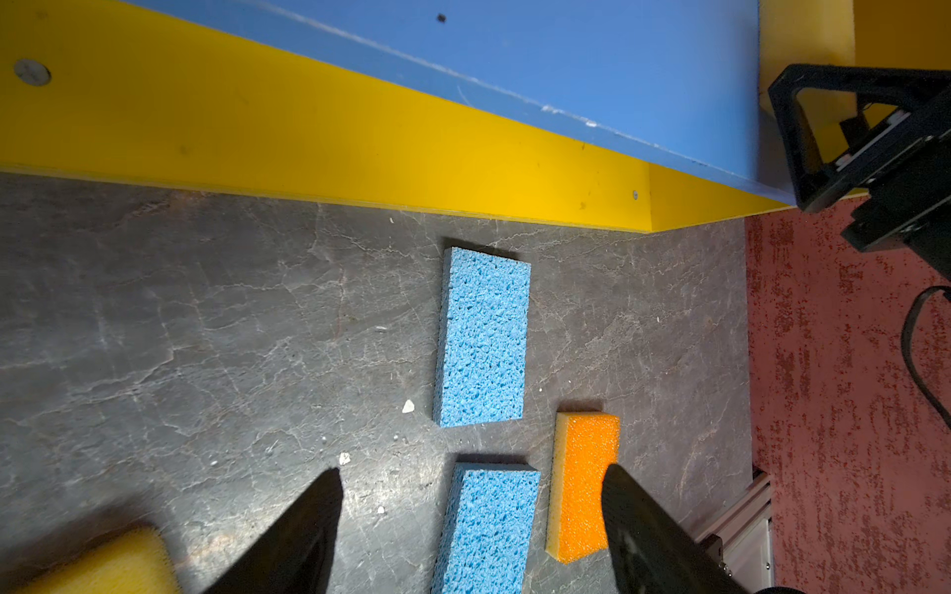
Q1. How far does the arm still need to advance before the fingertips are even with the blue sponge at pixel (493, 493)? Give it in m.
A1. 0.101

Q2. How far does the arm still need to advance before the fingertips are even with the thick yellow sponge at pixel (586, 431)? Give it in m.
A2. 0.156

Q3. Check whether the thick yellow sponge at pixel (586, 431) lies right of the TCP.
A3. yes

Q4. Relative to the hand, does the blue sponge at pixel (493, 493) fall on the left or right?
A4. right

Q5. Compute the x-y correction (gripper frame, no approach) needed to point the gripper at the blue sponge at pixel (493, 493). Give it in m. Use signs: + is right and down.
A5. 0.018, 0.150

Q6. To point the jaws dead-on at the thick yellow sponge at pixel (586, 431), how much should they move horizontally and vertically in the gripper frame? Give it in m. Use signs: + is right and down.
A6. 0.106, 0.152

